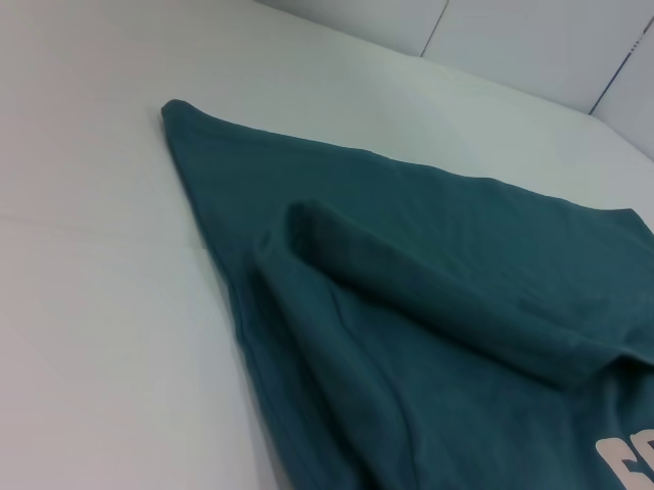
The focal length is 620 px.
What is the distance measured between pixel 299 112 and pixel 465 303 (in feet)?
0.940

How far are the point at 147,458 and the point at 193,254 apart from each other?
0.434ft

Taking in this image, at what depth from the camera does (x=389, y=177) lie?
531 mm

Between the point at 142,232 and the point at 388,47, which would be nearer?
the point at 142,232

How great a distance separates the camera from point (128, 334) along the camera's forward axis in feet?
0.904

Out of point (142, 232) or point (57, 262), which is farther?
point (142, 232)

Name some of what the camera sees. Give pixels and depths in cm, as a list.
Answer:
- shirt (460, 256): 46.3 cm

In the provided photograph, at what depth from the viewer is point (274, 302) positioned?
328 mm

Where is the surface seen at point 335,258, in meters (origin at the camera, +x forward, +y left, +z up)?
(0.365, -0.009, -0.005)

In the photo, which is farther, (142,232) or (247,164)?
(247,164)

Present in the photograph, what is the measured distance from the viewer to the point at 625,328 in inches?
18.70

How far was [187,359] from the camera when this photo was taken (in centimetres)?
27.7

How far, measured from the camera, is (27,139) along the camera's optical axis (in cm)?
36.7

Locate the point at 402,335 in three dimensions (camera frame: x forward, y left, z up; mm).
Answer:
(351, -46, -48)

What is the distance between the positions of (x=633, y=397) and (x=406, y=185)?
0.236 metres

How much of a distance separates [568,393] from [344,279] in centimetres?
14.9

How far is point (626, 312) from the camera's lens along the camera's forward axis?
1.636 ft

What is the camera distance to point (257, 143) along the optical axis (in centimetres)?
48.1
